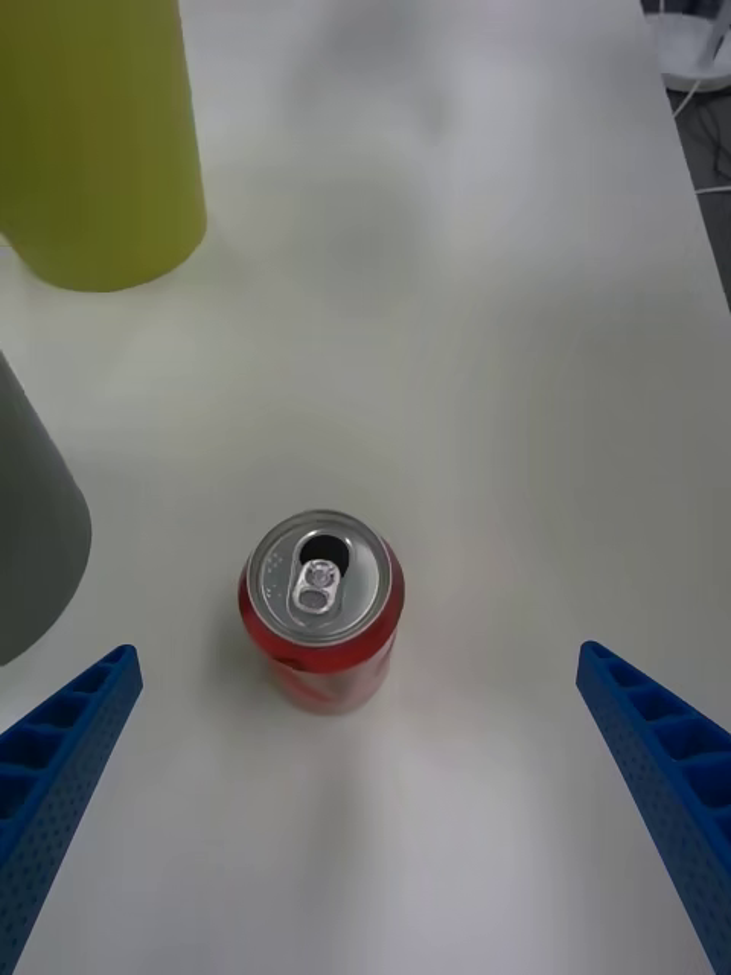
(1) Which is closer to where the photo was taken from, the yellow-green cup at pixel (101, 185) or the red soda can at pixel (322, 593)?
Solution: the red soda can
